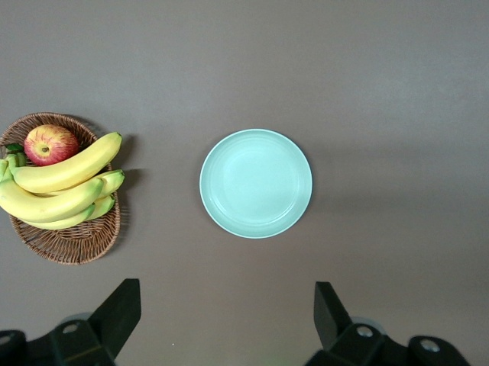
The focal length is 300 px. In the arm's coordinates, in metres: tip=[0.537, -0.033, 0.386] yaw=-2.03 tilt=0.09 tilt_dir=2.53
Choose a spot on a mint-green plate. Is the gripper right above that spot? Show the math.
Mint-green plate: at (255, 174)
Where the gripper would land: (244, 183)
Offset right in the image ~ 0.022 m
Offset up in the image ~ 0.015 m
Image right, in the arm's axes = (cos(yaw), sin(yaw)) = (cos(-2.03), sin(-2.03)) = (-0.443, -0.896)
Image up, in the arm's axes = (-sin(yaw), cos(yaw)) = (0.896, -0.443)
Move = offset right * image right + offset up * image up = 0.022 * (-0.443, -0.896) + 0.015 * (0.896, -0.443) = (0.004, -0.026) m
Goal = tip + move = (0.537, -0.033) + (0.004, -0.026) = (0.541, -0.059) m
Length of the move = sqrt(0.004**2 + (-0.026)**2) = 0.026 m
Lined up (within 0.02 m)? 0.026 >= 0.02, so no
